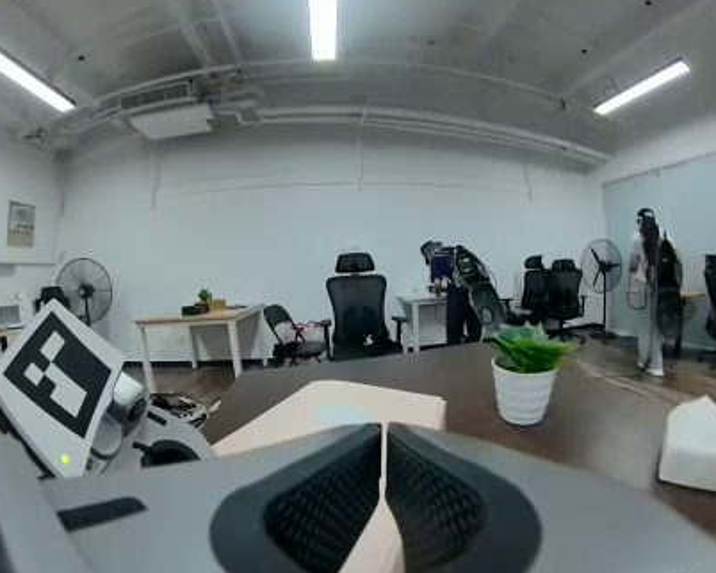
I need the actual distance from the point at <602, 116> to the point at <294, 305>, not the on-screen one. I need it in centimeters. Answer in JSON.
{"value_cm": 528.1}
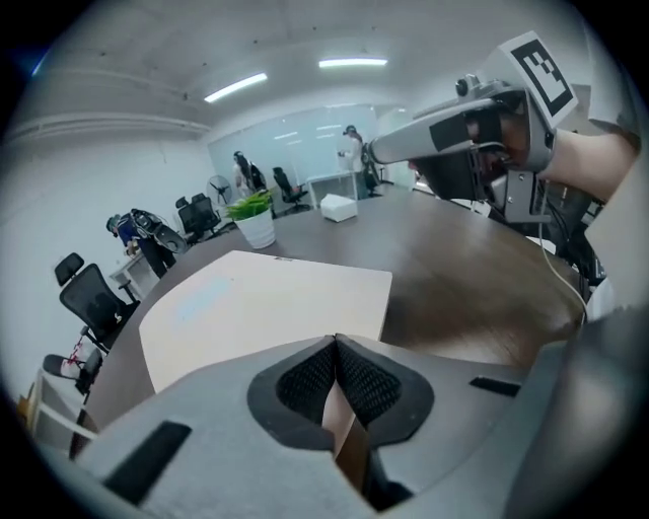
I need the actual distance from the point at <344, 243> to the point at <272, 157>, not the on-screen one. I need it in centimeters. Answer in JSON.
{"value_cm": 420.7}
